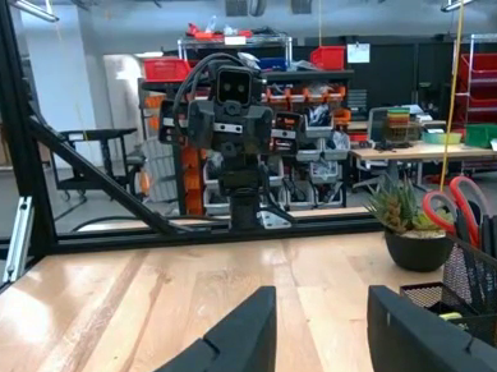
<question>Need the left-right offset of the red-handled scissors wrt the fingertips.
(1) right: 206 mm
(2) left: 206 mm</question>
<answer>(1)</answer>
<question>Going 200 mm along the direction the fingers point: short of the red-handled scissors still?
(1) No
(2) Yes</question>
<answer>(2)</answer>
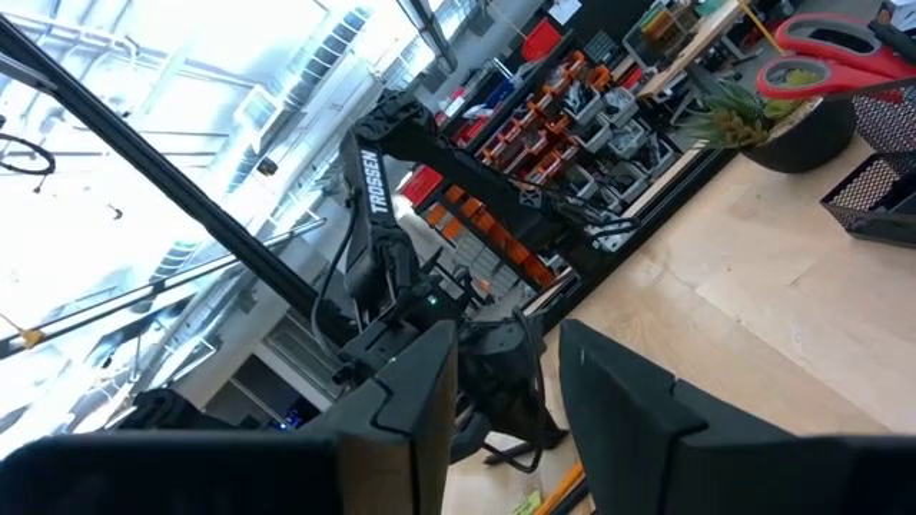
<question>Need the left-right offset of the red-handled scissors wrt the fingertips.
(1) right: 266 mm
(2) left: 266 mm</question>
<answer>(1)</answer>
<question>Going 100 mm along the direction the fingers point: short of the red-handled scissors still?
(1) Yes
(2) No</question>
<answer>(1)</answer>
